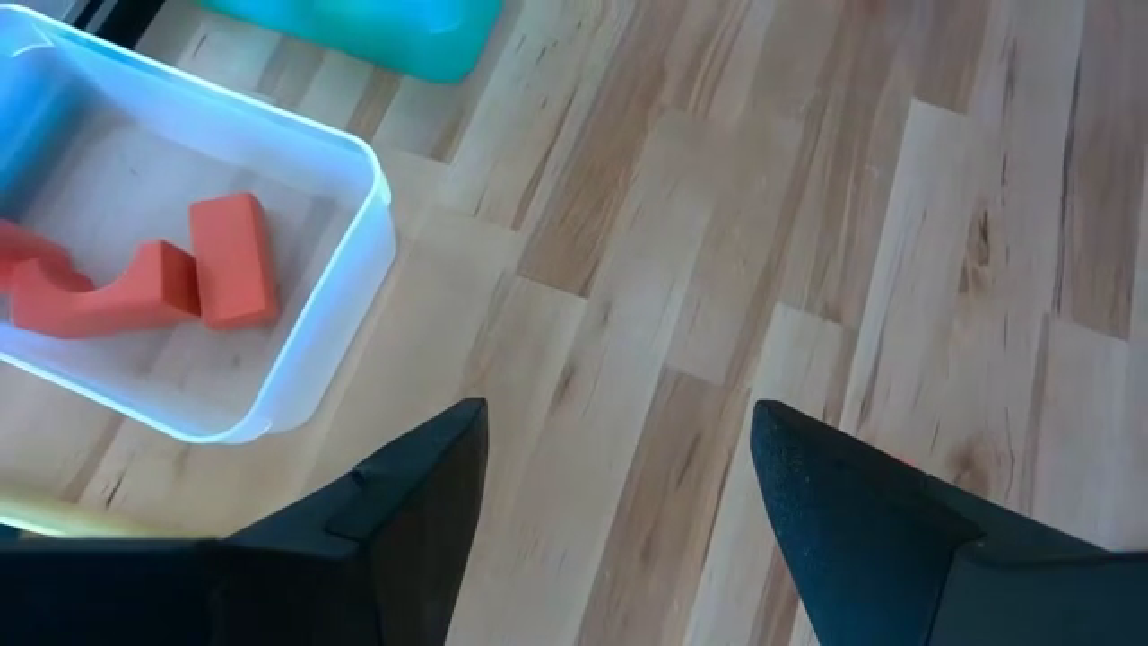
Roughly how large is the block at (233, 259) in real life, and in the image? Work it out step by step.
True size ≈ 6.0 cm
Opposite edges: (224, 198), (243, 325)
Apparent size = √((243 - 224)² + (325 - 198)²) = 128 px
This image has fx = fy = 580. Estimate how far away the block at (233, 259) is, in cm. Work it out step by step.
Depth = focal length × true size / apparent size = 580 × 6.0 / 128 = 27.2 cm
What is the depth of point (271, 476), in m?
0.252
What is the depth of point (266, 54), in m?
0.306
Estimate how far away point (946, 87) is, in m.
0.322
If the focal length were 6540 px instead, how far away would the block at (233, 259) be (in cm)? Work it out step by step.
Depth = focal length × true size / apparent size = 6540 × 6.0 / 128 = 306.6 cm
